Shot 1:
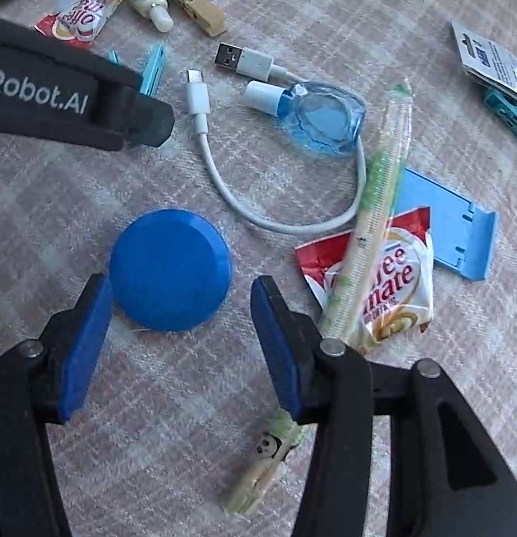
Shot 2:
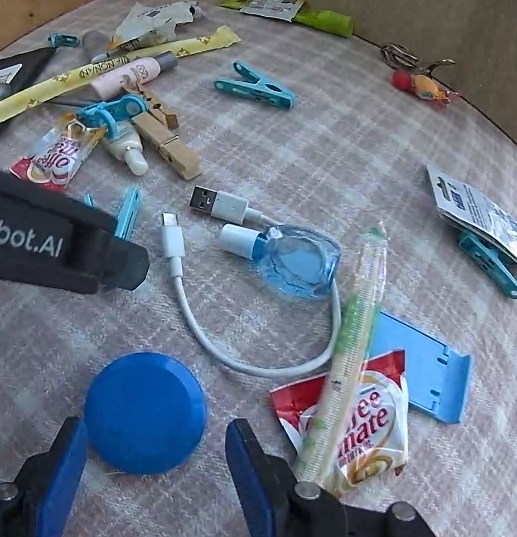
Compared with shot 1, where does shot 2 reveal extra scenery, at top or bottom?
top
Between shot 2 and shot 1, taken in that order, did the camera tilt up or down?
down
